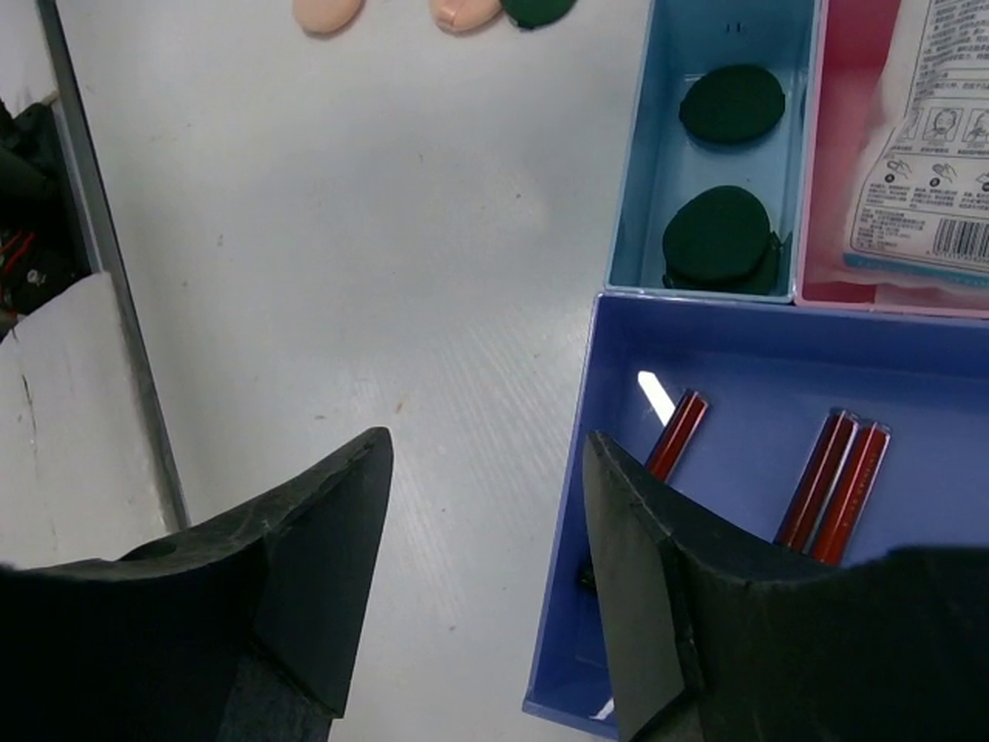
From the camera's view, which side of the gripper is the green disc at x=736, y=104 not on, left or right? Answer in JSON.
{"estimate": "left"}
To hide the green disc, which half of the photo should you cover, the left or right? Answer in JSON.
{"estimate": "right"}
